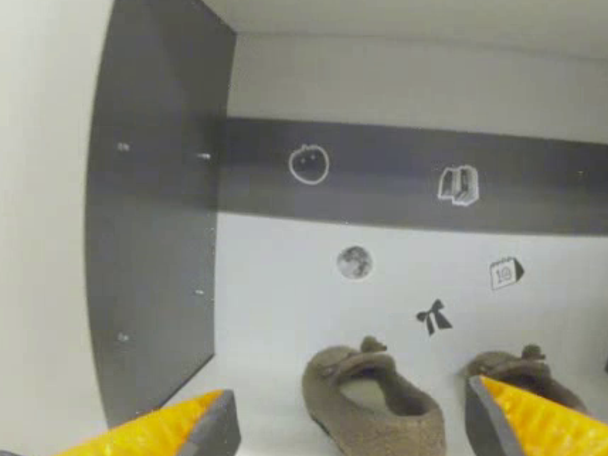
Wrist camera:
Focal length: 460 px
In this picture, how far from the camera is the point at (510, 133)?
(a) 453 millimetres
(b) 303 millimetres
a
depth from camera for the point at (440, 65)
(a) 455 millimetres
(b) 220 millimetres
a
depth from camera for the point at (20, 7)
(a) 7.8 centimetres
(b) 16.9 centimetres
b
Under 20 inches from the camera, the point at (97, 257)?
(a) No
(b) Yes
b
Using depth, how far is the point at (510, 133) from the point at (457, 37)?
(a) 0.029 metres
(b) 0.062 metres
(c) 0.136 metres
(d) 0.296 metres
c
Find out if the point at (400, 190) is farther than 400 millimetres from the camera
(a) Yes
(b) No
a
